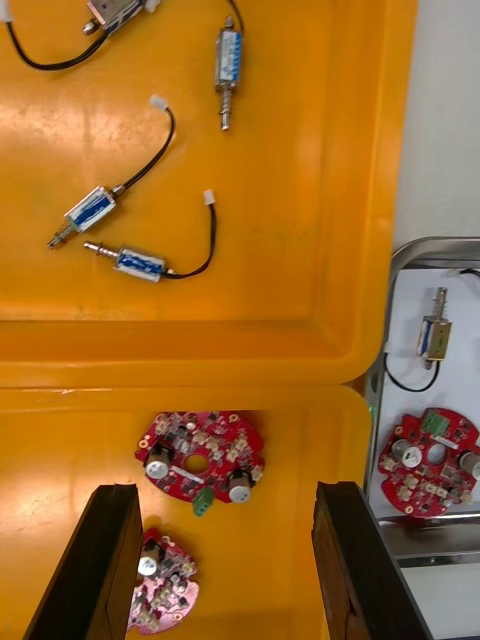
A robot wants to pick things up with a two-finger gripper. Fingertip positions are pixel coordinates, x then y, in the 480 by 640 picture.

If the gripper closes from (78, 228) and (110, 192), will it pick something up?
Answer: No

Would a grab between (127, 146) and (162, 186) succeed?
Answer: No

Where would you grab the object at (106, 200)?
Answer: [[69, 189], [107, 238]]

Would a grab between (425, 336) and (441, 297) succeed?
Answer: No

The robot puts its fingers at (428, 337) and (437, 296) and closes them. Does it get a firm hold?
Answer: No

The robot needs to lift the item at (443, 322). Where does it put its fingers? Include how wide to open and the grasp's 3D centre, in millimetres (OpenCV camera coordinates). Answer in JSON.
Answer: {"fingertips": [[408, 326], [453, 330]], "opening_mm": 36, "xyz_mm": [149, 13, 289]}

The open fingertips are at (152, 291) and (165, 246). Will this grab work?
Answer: Yes

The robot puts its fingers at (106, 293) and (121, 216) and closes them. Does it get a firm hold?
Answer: No

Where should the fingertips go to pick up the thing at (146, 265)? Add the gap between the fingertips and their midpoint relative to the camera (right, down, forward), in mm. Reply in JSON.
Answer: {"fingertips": [[143, 293], [151, 234]], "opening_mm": 39, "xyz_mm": [-55, -30, 260]}

